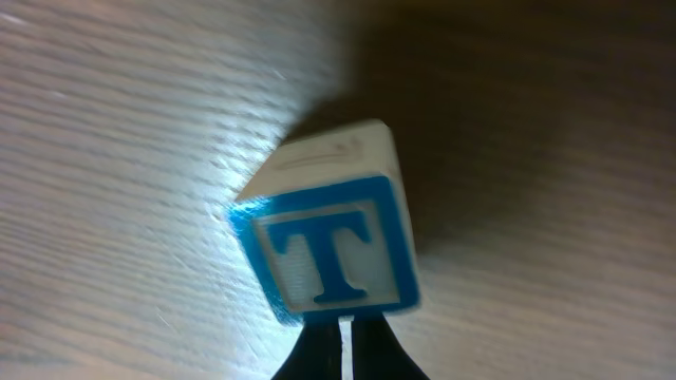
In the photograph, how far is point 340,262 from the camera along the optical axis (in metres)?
0.064

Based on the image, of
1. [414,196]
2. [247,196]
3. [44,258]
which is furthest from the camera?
[44,258]

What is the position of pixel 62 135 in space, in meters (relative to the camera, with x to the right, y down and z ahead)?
(-0.074, -0.014, 0.092)

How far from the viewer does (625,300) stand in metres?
0.094

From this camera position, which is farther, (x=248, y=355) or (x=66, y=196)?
(x=248, y=355)

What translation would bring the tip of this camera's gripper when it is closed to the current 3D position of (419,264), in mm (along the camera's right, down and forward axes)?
(24, -13, 2)

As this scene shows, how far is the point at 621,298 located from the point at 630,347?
0.020 metres

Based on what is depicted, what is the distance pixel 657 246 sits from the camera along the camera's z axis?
0.086 meters

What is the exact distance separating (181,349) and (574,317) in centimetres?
13.1

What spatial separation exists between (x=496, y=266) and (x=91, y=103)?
0.116m

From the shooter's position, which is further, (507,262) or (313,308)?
(507,262)

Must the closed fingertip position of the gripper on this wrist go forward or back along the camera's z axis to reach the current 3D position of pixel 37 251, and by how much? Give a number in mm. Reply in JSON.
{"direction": "forward", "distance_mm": 17}

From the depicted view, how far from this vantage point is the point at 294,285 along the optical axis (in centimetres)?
6.7

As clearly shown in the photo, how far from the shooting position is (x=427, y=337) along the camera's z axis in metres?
0.108

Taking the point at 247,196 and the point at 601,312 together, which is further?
the point at 601,312

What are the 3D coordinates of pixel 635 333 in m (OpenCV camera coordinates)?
(0.087, 0.042, 0.098)

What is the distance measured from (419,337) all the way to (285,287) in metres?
0.062

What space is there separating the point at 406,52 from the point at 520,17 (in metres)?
0.023

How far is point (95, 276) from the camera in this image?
4.48 inches

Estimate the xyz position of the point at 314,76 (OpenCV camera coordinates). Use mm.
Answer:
(-5, -25, 78)

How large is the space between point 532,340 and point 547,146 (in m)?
0.063

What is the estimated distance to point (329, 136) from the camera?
7.9cm

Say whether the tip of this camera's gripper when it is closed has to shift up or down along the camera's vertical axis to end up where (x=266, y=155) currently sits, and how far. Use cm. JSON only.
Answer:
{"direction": "up", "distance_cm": 4.3}

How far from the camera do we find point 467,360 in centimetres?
11.1

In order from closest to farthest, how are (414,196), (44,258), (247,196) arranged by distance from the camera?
(247,196) → (414,196) → (44,258)

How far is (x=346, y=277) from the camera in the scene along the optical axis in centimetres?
6.5

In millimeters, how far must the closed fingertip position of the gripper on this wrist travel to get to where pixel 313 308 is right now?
28
